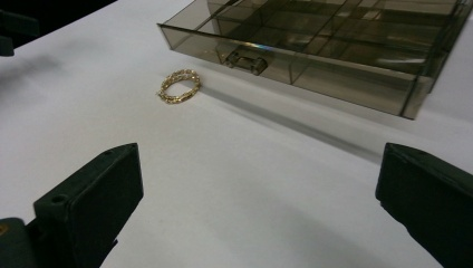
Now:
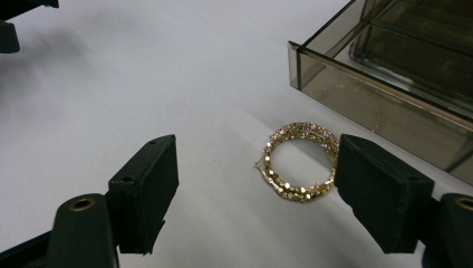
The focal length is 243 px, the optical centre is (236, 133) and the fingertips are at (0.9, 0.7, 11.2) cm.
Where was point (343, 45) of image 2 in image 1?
[199, 26]
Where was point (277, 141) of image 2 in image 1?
[169, 82]
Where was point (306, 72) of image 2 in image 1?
[171, 38]
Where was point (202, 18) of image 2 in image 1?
[140, 36]
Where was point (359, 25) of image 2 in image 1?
[208, 18]
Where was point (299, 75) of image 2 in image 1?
[168, 41]
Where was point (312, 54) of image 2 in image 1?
[170, 27]
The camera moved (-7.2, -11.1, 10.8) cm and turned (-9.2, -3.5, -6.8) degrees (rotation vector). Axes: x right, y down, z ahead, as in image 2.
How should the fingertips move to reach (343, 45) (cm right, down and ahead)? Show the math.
Same point in image 1: (199, 26)
Lens distortion: small
Corrected for the turn = (199, 26) rotated by (9.2, 3.5, 6.8) degrees = (228, -27)
Shift in x = 228 - 343 = -115 px
Pixels from centre = 228 - 236 = -8 px
Depth = (focal length * move right - pixels from centre * move ahead) / shift = (243 * (-7.2) - (-8) * 10.8) / (-115) = (-1749.6 - (-86.4)) / (-115) = -1663.2 / (-115) = 14.5 cm
Right of the camera = (x - centre x) * depth / focal length = (343 - 236) * 14.5 / 243 = 6.4 cm
Down from the camera = (y - centre y) * depth / focal length = (45 - 133) * 14.5 / 243 = -5.3 cm
From the fingertips = (right, down, depth) - fingertips = (6.4, -5.3, 14.5) - (0.9, 0.7, 11.2) = (5.5, -6.0, 3.3) cm
Between the fingers? no
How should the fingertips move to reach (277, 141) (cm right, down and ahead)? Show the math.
Same point in image 1: (169, 82)
Lens distortion: small
Corrected for the turn = (169, 82) rotated by (9.2, 3.5, 6.8) degrees = (191, 33)
Shift in y = 33 - 141 = -108 px
Pixels from centre = 33 - 133 = -100 px
Depth = (focal length * move down - pixels from centre * move ahead) / shift = (243 * (-11.1) - (-100) * 10.8) / (-108) = (-2697.3 - (-1080)) / (-108) = -1617.3 / (-108) = 15.0 cm
Right of the camera = (x - centre x) * depth / focal length = (277 - 236) * 15.0 / 243 = 2.5 cm
Down from the camera = (y - centre y) * depth / focal length = (141 - 133) * 15.0 / 243 = 0.5 cm
From the fingertips = (right, down, depth) - fingertips = (2.5, 0.5, 15.0) - (0.9, 0.7, 11.2) = (1.6, -0.2, 3.8) cm
Between the fingers? no
